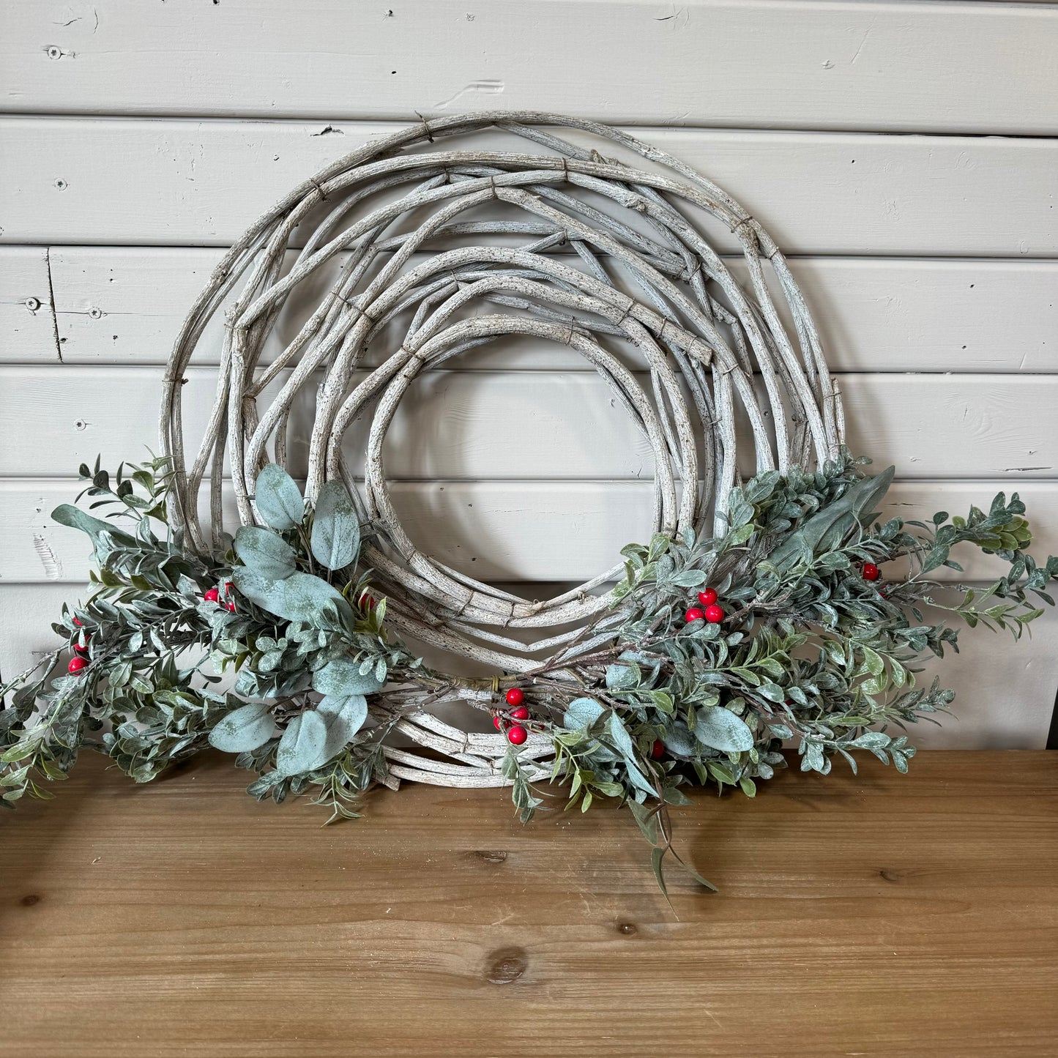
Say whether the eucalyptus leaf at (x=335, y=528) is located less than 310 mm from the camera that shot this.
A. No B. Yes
A
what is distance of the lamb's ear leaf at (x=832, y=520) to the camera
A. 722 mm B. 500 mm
A
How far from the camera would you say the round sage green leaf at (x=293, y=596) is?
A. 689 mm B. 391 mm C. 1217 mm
A
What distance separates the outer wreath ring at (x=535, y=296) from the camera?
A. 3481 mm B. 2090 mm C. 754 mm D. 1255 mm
C
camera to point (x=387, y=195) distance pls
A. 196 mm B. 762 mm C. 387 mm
B
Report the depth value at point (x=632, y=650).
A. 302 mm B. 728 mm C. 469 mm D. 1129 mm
B
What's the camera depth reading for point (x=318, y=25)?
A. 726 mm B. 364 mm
A
